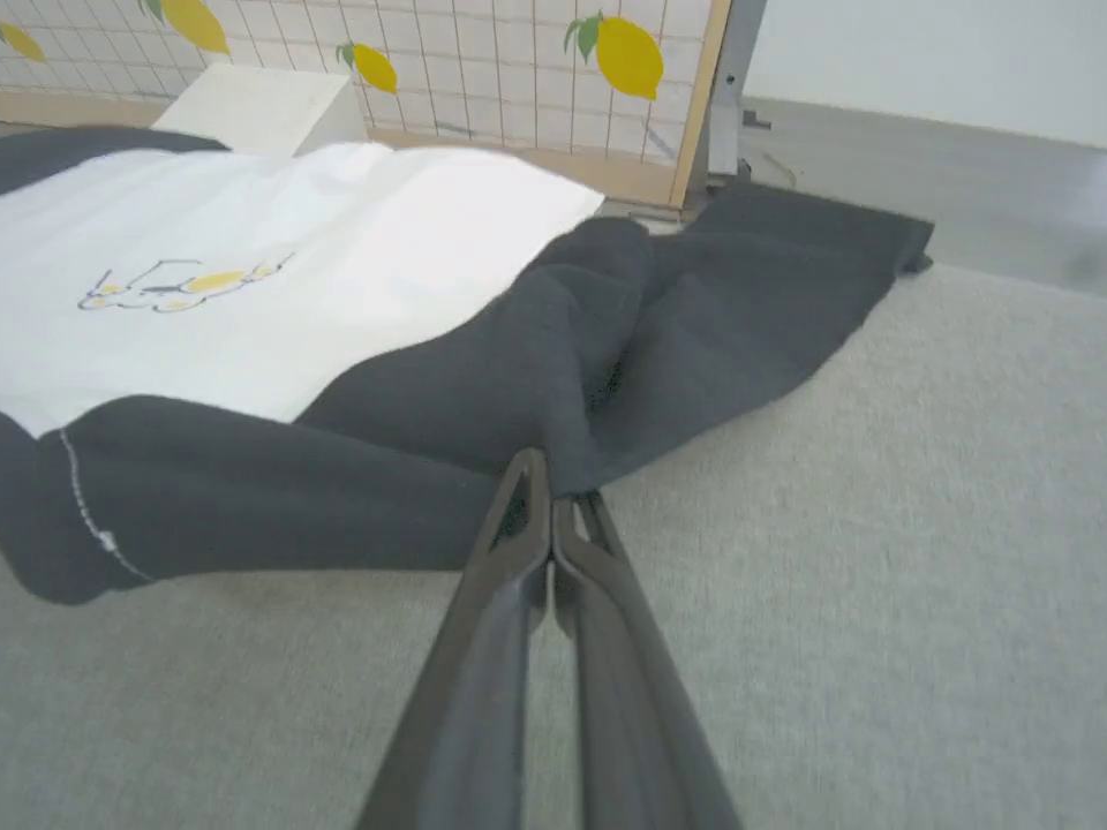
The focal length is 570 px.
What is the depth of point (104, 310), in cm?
26.3
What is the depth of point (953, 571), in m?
0.20
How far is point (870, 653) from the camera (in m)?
0.18
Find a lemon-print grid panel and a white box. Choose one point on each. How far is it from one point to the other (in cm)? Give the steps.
Lemon-print grid panel: pixel (437, 68), depth ≈ 73.7 cm
White box: pixel (265, 108), depth ≈ 74.7 cm
Gap across the image ≈ 23.5 cm
Depth gap = 74.7 - 73.7 = 1.0 cm
Distance = √(gap across the image² + depth gap²) = √(23.5² + 1.0²) = 23.5 cm
